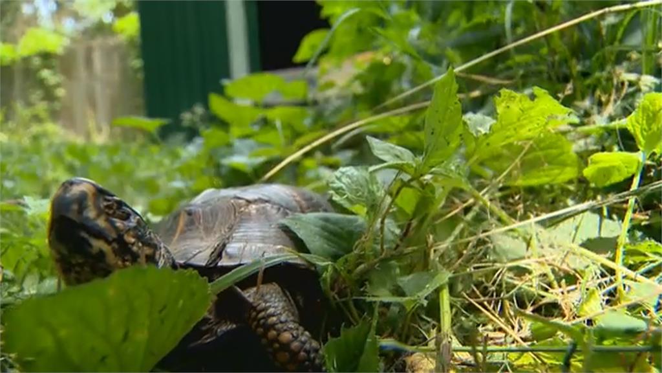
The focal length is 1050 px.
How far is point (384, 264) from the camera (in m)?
0.476
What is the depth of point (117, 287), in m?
0.355
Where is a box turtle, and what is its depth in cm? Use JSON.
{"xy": [207, 251], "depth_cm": 50.3}
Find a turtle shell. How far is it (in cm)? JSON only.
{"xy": [236, 223], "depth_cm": 52.6}
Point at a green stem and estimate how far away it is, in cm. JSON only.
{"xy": [626, 227], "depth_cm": 47.8}
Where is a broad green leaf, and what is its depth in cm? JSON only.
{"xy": [519, 122], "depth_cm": 46.1}
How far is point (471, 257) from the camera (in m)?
0.505
